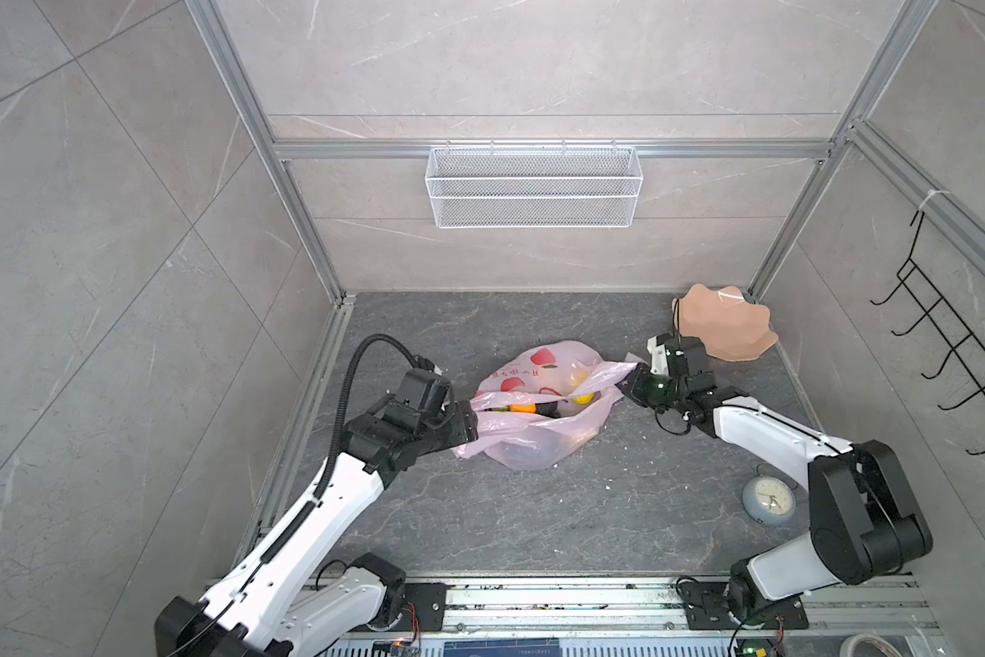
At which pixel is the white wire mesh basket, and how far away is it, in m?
(591, 194), 0.951 m
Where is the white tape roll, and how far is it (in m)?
(848, 647), 0.702 m
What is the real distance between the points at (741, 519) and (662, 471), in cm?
16.5
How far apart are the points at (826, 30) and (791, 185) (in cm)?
31.6
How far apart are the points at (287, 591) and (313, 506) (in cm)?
7.8
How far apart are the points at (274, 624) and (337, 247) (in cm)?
92.3
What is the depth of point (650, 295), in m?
1.228
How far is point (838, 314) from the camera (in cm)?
96.7
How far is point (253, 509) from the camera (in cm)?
90.6
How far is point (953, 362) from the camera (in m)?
0.700
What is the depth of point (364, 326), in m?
1.158
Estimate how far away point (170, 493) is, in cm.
70.4
